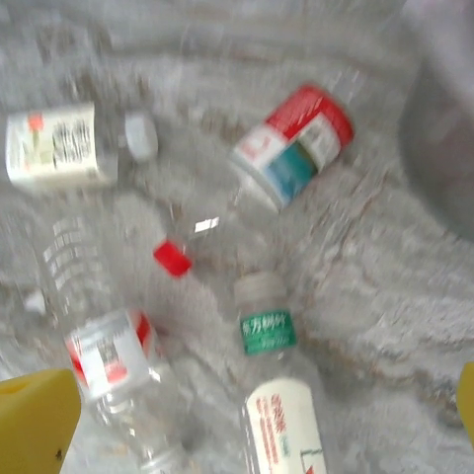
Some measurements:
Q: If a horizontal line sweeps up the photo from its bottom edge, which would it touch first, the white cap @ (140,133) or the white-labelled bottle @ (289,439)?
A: the white-labelled bottle
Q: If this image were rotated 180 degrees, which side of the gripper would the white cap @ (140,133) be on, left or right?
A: right
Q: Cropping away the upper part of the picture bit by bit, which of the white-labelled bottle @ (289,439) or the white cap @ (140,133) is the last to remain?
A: the white-labelled bottle
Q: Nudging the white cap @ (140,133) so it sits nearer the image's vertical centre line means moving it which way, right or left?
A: right
